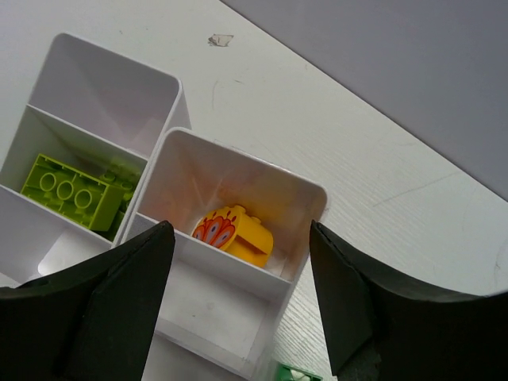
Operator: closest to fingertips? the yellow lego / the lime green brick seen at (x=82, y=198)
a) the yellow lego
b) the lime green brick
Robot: a)
